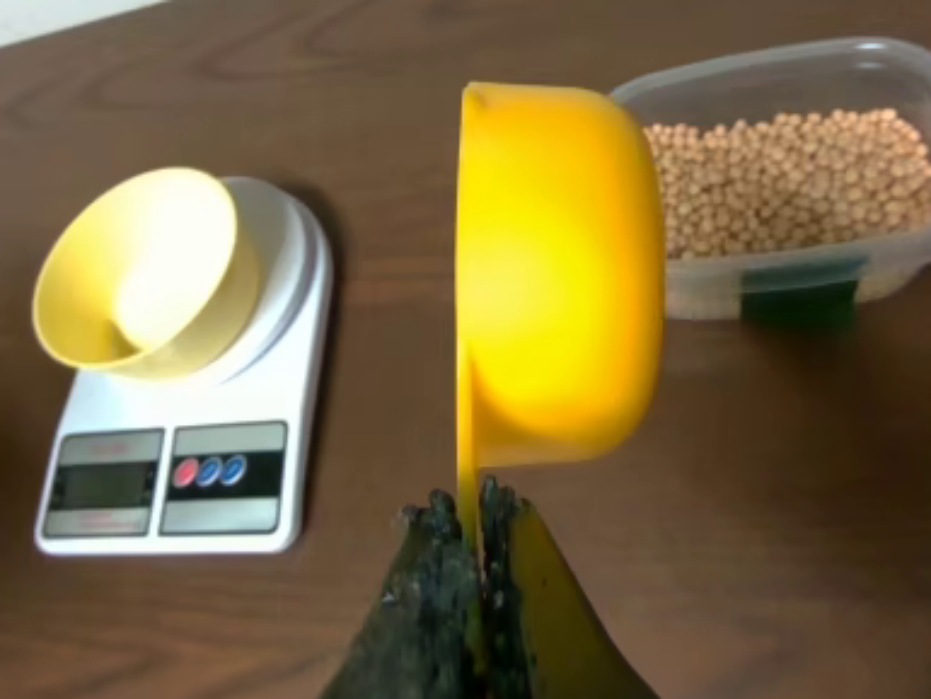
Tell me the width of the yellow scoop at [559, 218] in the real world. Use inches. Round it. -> 1 inch
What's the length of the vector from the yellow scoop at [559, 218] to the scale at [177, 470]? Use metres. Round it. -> 0.35 metres
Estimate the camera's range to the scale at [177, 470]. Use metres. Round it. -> 0.40 metres
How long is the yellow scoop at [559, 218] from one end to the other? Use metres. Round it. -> 0.05 metres
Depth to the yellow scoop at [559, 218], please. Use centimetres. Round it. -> 10 centimetres
